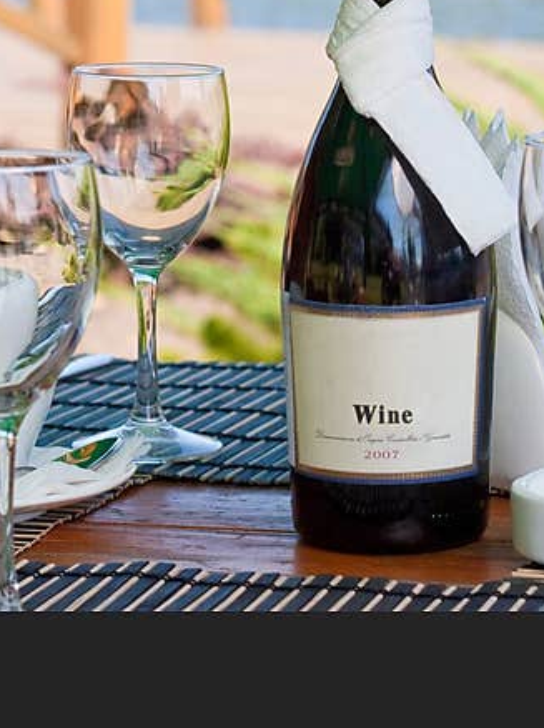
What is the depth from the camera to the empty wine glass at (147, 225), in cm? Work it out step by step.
Edges: (147, 62), (147, 470)
Actual size parallel to the image plane ≈ 16.4 cm
Size in the image = 470 − 62 = 408 px
Focal length ≈ 4170 px
Depth = focal length × actual size / size in the image = 4170 × 16.4 / 408 = 167.6 cm
